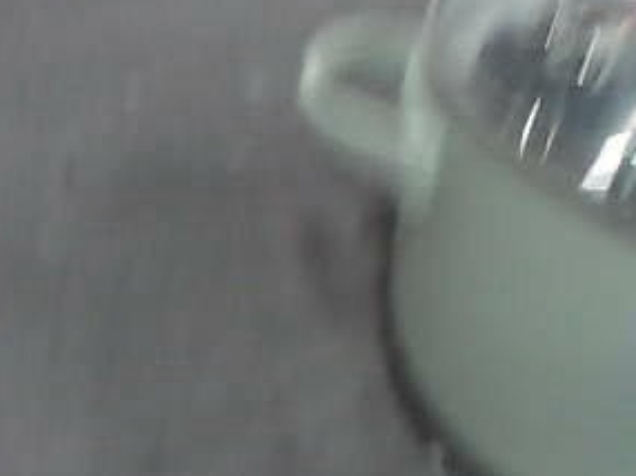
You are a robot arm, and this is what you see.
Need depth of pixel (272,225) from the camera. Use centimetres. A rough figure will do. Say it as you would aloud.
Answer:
forty-six centimetres
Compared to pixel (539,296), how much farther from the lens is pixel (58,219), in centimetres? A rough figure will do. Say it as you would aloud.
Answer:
twenty-one centimetres
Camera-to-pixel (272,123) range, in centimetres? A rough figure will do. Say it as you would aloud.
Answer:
fifty-four centimetres
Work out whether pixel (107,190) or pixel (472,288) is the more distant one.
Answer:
pixel (107,190)
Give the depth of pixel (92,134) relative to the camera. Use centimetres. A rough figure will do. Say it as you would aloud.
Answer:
fifty-two centimetres
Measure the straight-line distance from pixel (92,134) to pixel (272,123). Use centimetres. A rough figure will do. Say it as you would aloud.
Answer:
nine centimetres
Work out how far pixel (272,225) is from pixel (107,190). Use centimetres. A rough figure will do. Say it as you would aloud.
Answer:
eight centimetres
